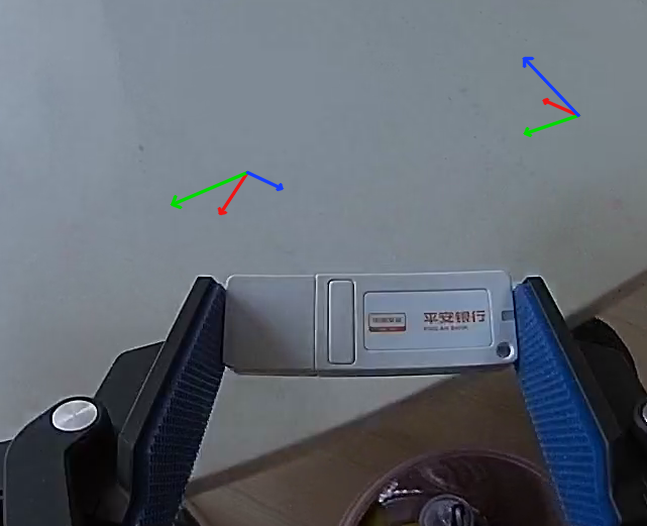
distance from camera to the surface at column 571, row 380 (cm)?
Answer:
approximately 8.5 centimetres
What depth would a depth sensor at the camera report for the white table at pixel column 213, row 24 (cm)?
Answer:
approximately 36.1 centimetres
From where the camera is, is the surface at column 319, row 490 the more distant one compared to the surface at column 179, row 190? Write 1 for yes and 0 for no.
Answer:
1
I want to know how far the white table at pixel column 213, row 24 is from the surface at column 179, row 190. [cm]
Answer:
approximately 12.2 centimetres
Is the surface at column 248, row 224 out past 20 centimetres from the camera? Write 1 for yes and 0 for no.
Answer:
1
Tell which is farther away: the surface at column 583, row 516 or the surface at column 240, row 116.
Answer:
the surface at column 240, row 116
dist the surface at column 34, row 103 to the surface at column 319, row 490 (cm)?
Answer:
approximately 51.4 centimetres
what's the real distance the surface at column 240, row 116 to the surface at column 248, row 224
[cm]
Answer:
approximately 6.8 centimetres
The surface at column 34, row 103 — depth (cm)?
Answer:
approximately 33.1 centimetres
